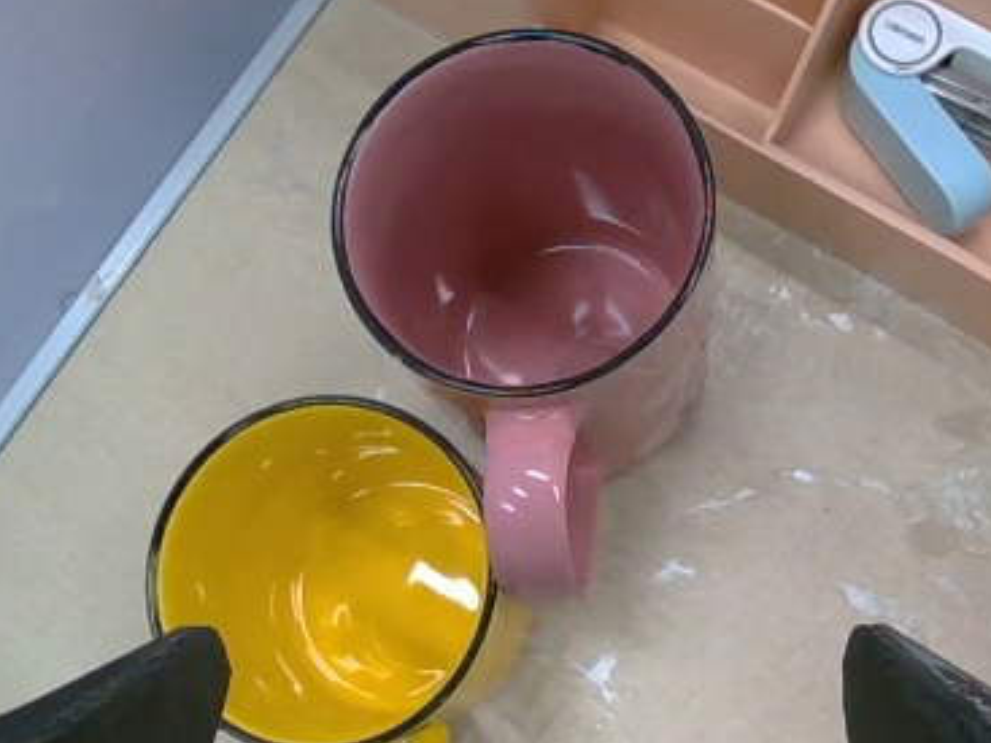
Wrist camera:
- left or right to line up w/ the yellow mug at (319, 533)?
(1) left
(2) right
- 1
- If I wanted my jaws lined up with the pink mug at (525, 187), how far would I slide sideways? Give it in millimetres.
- left 8mm
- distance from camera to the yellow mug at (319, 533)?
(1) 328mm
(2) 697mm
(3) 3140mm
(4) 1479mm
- 1
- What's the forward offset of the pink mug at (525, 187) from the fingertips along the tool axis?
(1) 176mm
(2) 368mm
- 1
